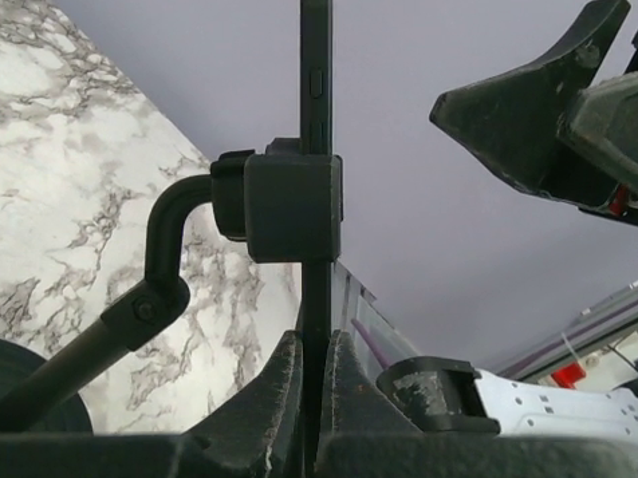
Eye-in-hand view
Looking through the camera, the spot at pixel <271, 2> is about 55.3 cm away.
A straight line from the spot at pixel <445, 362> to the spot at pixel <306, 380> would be 29.9 cm long.
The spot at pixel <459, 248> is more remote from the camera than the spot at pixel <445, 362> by 27.1 cm.
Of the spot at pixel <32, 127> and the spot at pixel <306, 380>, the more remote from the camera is the spot at pixel <32, 127>.
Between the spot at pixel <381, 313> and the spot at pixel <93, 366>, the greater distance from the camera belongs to the spot at pixel <381, 313>.
